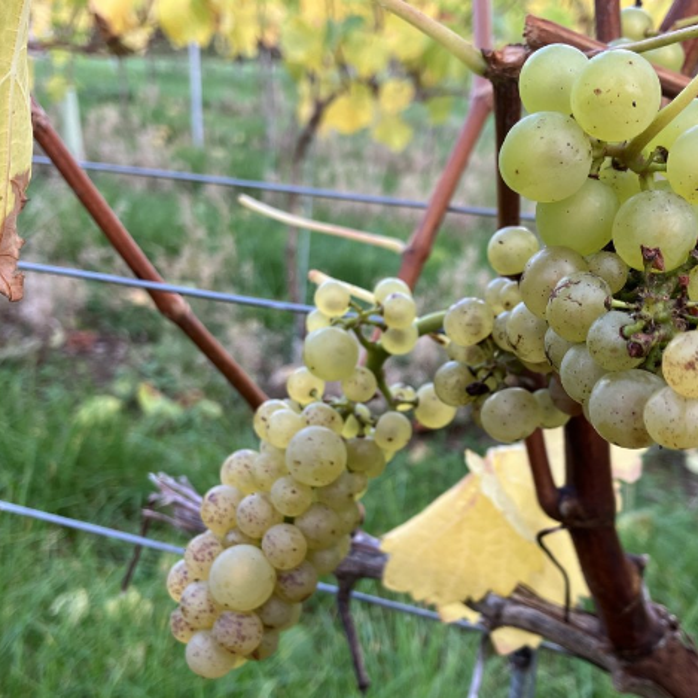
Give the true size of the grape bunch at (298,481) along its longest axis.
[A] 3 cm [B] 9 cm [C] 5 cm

B

